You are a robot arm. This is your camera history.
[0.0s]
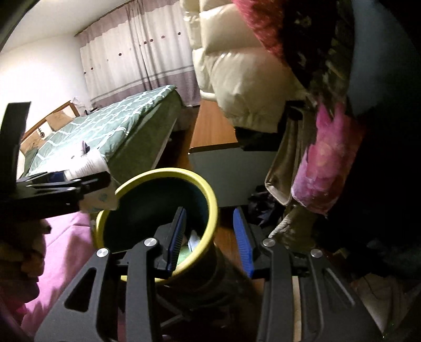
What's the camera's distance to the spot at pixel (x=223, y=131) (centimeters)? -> 67.4
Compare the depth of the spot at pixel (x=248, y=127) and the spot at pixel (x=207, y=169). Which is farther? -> spot at pixel (x=207, y=169)
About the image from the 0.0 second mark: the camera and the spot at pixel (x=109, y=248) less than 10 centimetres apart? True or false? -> false
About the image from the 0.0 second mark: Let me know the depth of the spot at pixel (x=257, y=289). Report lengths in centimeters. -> 60.9
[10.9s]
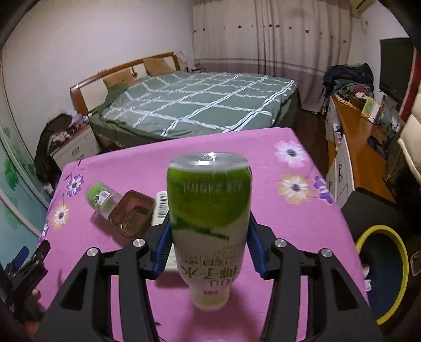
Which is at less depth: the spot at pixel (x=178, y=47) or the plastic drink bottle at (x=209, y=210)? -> plastic drink bottle at (x=209, y=210)
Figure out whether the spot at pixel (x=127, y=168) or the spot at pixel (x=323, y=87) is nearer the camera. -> spot at pixel (x=127, y=168)
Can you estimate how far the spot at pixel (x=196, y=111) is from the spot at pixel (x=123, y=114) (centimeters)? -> 68.7
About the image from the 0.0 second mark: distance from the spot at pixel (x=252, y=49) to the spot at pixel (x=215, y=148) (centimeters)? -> 44.7
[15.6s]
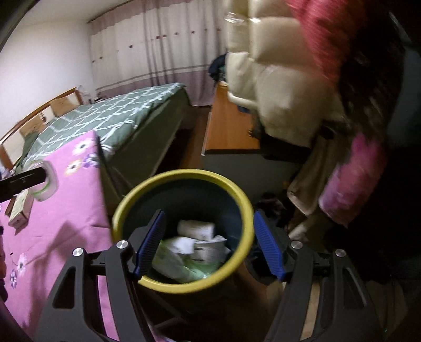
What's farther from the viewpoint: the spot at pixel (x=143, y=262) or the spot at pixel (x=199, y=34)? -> spot at pixel (x=199, y=34)
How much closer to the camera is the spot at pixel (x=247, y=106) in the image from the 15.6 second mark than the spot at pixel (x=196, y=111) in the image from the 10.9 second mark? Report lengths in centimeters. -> 63.9
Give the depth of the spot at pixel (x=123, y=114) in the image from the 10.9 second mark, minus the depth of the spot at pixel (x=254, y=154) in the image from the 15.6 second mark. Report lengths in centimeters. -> 57.8
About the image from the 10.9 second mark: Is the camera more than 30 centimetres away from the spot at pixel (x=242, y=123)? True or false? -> true
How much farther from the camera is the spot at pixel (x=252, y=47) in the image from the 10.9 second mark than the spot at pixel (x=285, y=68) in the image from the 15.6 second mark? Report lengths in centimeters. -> 193.0
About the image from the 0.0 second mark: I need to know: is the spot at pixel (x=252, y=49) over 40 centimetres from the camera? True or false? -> false
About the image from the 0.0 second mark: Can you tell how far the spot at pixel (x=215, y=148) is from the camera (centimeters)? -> 60.6
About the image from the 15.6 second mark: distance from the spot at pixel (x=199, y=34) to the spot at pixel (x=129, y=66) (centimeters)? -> 141.9
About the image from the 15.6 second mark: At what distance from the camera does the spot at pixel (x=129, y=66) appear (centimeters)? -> 230.3
